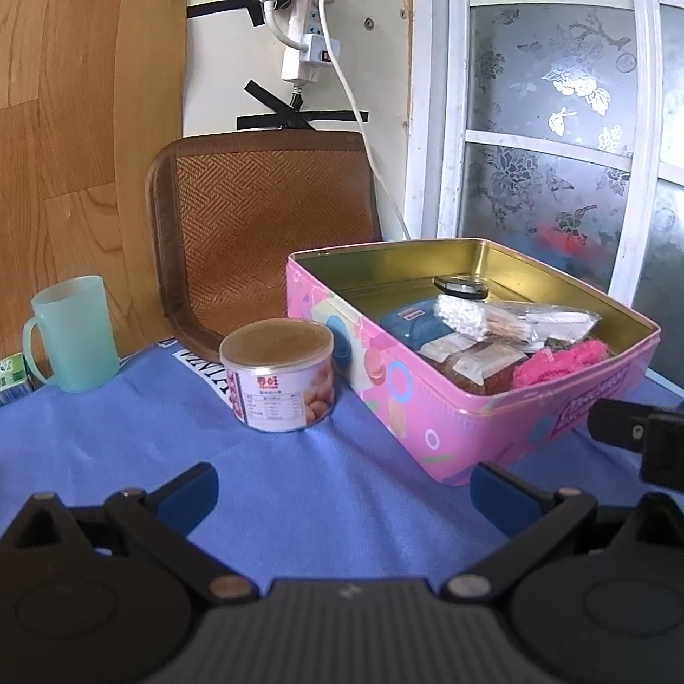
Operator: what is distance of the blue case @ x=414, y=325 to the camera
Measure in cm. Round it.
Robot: Approx. 36 cm.
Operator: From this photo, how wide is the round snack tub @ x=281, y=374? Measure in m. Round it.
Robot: Approx. 0.08 m.
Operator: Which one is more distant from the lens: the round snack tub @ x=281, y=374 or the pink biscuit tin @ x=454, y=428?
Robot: The round snack tub.
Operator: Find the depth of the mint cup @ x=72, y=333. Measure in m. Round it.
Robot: Approx. 0.32 m.
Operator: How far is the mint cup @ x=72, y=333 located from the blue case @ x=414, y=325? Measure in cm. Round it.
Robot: Approx. 32 cm.
